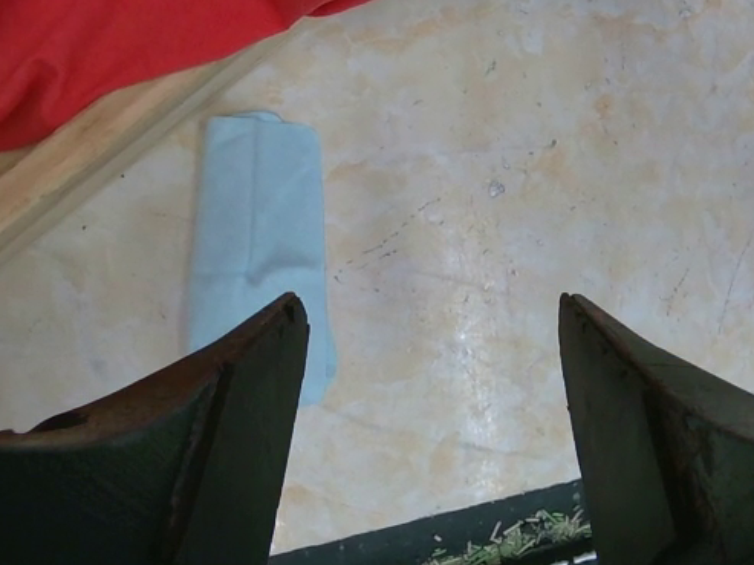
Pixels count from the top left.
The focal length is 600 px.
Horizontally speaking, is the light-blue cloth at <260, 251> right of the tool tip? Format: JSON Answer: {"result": false}
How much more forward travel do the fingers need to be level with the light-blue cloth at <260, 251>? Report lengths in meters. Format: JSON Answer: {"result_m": 0.091}
